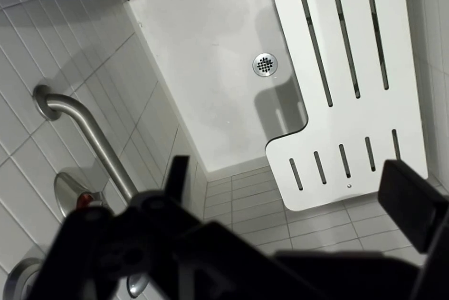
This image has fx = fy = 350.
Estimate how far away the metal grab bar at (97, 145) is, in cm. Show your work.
Physical size ≈ 31.3 cm
Edge pixels: (39, 85), (134, 183)
Size in the image = √((134 - 39)² + (183 - 85)²) = 136 px
Distance = focal length × physical size / size in the image = 350 × 31.3 / 136 = 80.6 cm
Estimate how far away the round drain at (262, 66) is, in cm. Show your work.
Physical size ≈ 11.0 cm
Edge pixels: (256, 73), (273, 56)
Size in the image = √((273 - 256)² + (73 - 56)²) = 24 px
Distance = focal length × physical size / size in the image = 350 × 11.0 / 24 = 160.4 cm
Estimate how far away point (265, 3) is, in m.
1.495
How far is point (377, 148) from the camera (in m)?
1.259
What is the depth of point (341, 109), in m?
1.182
